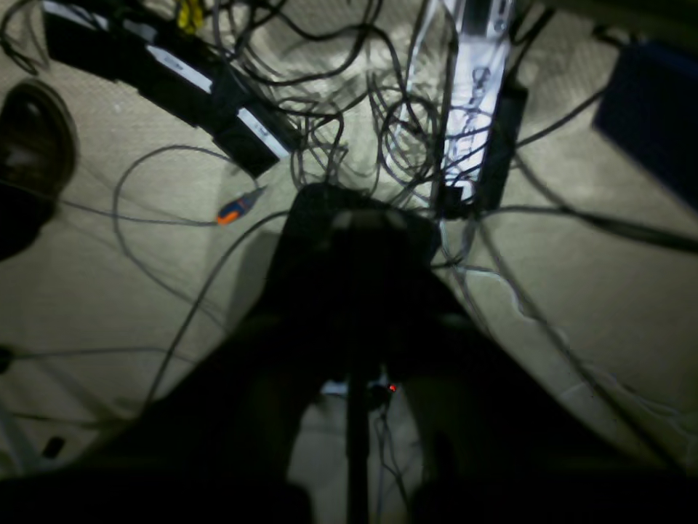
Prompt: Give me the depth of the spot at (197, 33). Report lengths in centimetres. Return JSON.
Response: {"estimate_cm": 44.8}

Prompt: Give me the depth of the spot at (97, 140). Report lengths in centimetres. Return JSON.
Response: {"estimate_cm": 54.1}

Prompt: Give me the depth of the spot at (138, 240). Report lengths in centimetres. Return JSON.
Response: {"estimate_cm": 62.4}

